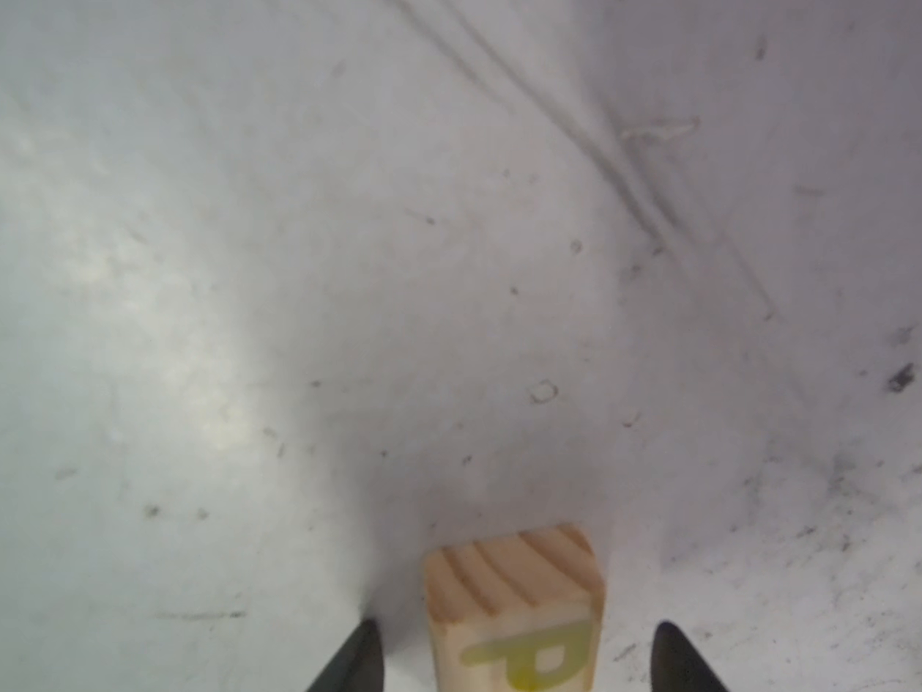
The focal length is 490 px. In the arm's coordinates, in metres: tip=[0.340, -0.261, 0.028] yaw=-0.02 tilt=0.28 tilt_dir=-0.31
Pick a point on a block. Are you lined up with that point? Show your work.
Block: at (516, 593)
Going straight down, the gripper lands at: (522, 651)
Error right in the picture ≈ -0.002 m
Error up in the picture ≈ 0.023 m
Picture right, in the arm's axes = (cos(yaw), sin(yaw)) = (cos(-0.02), sin(-0.02)) = (1.000, -0.020)
Picture up, in the arm's axes = (-sin(yaw), cos(yaw)) = (0.020, 1.000)
Move = error right * picture right + error up * picture up = -0.002 * (1.000, -0.020) + 0.023 * (0.020, 1.000) = (-0.002, 0.023) m
New position = tip + move = (0.340, -0.261) + (-0.002, 0.023) = (0.338, -0.238) m
Distance to move = sqrt((-0.002)^2 + 0.023^2) = 0.023 m
Lined up (within 0.02 m)? 0.023 >= 0.02, so no
